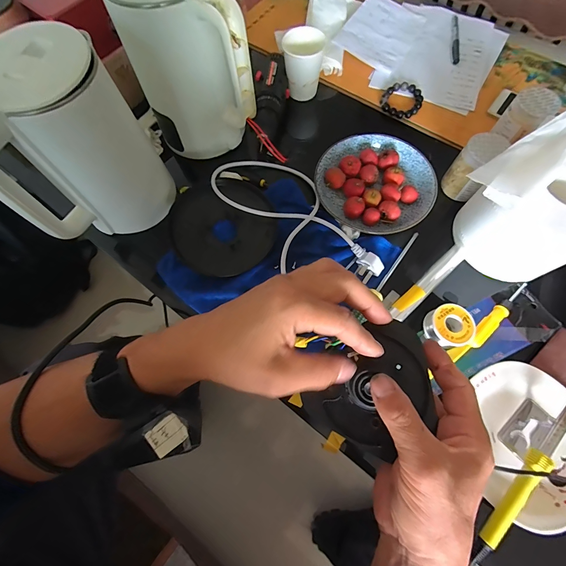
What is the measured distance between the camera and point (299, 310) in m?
0.200

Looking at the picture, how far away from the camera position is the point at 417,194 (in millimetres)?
450

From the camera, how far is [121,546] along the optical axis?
0.452 metres

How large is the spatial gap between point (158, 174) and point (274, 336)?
35.3 cm

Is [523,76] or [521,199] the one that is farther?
[523,76]

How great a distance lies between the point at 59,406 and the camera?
218 mm

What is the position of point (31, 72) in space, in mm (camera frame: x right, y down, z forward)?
(-236, -197, 283)

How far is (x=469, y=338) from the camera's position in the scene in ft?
1.232

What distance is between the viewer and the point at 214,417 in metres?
0.804

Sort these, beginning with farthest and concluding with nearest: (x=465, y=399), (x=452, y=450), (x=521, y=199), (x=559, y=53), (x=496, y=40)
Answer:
(x=559, y=53) > (x=496, y=40) > (x=521, y=199) > (x=465, y=399) > (x=452, y=450)

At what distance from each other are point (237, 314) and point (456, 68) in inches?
25.46

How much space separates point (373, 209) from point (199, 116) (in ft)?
0.980

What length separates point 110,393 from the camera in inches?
8.55

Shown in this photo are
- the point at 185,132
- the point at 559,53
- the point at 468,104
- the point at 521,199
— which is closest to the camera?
the point at 521,199

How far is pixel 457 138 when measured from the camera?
511 mm

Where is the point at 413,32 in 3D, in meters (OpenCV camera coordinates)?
(0.254, -0.486, 0.585)

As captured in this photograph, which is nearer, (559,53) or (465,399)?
(465,399)

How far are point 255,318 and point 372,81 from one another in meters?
0.564

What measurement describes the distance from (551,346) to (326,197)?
36.0 cm

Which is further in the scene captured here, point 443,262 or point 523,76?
point 523,76

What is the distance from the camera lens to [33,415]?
0.216 m

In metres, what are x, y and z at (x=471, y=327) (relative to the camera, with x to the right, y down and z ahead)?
(0.239, 0.056, 0.382)

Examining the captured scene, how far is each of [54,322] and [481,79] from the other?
3.648 ft
